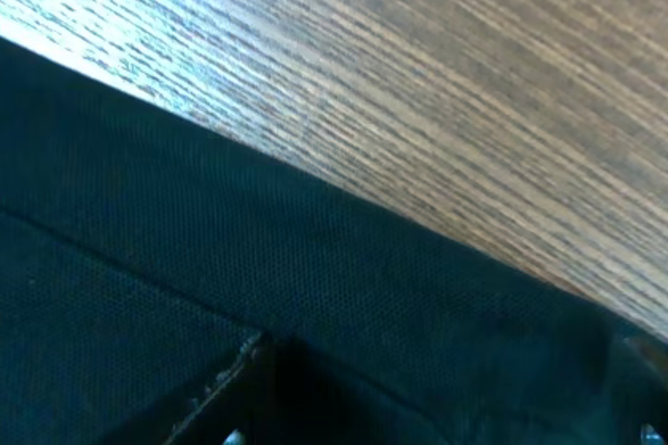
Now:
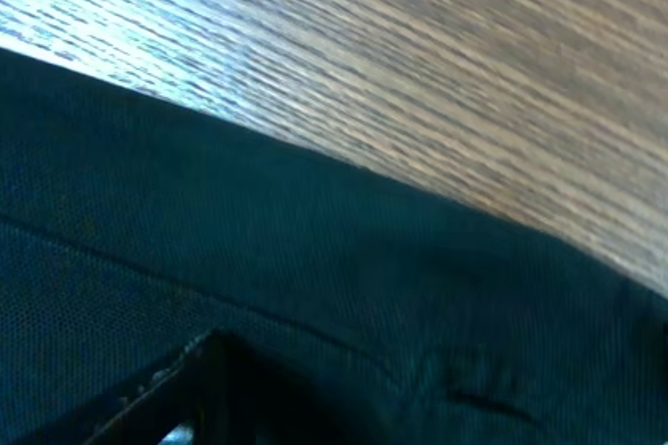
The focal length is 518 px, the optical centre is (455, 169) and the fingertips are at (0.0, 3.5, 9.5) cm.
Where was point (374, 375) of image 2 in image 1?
[426, 430]
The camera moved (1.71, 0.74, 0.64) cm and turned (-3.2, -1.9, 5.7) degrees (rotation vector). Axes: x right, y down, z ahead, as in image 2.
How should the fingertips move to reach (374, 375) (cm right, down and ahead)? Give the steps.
In image 1: (426, 430)
Lens distortion: small
Without the rotation = (426, 430) rotated by (3.2, 1.9, -5.7) degrees = (468, 395)
Disparity in x = 468 − 374 = 94 px
Pixels from centre = 468 − 455 = 13 px
Depth = (focal length × move right − pixels from centre × move ahead) ÷ disparity = (518 × 1.71 − 13 × 0.64) ÷ 94 = (885.78 − 8.32) ÷ 94 = 877.46 ÷ 94 = 9.3 cm
Right of the camera = (x − centre x) × depth ÷ focal length = (374 − 455) × 9.3 ÷ 518 = -1.5 cm
Down from the camera = (y − centre y) × depth ÷ focal length = (375 − 169) × 9.3 ÷ 518 = 3.7 cm
From the fingertips = (right, down, depth) − fingertips = (-1.5, 3.7, 9.3) − (0.0, 3.5, 9.5) = (-1.5, 0.2, -0.2) cm
Would closing now pinch that exact spot? yes
